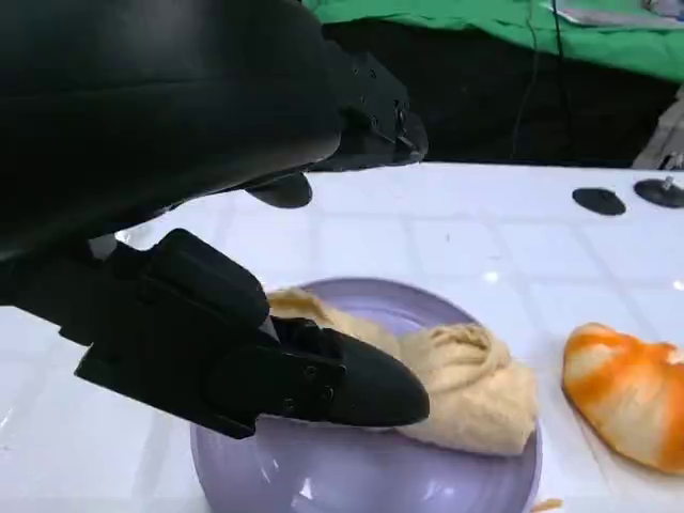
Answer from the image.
### How far does the plate at (353, 484) lie from the point of view of this shot?
229 mm

### Give me the range from the camera to the towel at (470, 388).
218 mm

### What's the camera's distance to the point at (408, 87)?
786 mm

### does the point at (496, 262) exceed 700 mm in distance from the camera
no

### How far off is the point at (611, 284) from whoever took this picture?
368 mm

### Which of the point at (454, 437) and the point at (543, 279) is at the front, depth-wise?
the point at (454, 437)

### In three-dimensional space, how far apart are the towel at (470, 388) and the plate at (353, 484)?
84 mm

